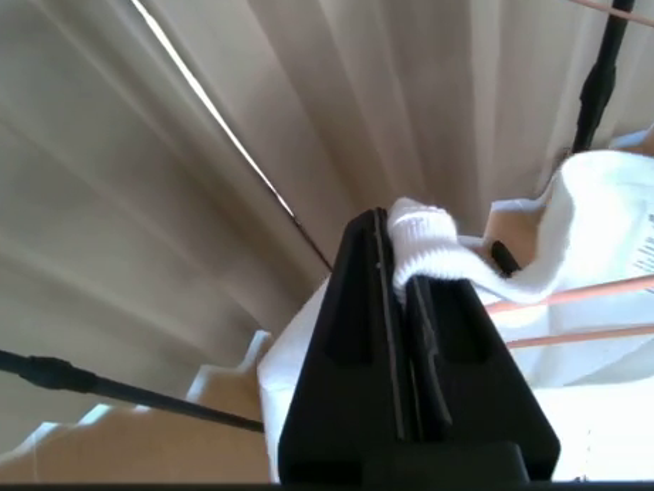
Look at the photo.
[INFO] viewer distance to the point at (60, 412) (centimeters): 133.0
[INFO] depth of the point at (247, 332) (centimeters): 132.0
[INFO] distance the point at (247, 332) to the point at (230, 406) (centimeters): 22.7
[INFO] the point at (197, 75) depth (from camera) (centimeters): 63.6
